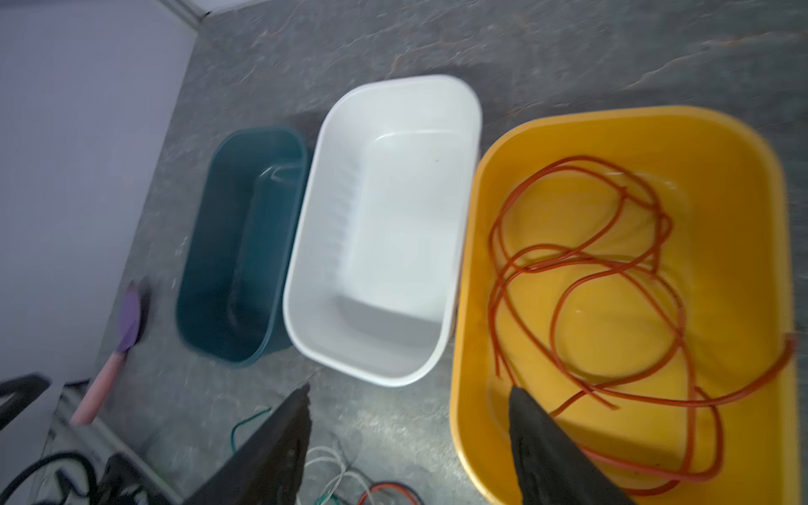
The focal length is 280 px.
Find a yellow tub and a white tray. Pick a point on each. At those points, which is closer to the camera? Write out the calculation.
Yellow tub: pixel (711, 169), depth ≈ 18.2 cm
White tray: pixel (374, 267), depth ≈ 30.8 cm
Compare the depths: 18.2 < 30.8
Closer to the camera: yellow tub
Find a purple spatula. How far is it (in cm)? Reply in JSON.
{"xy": [91, 404], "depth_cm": 44.0}
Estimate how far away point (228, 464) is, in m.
0.063
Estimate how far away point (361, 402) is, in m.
0.291
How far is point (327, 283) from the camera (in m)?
0.308
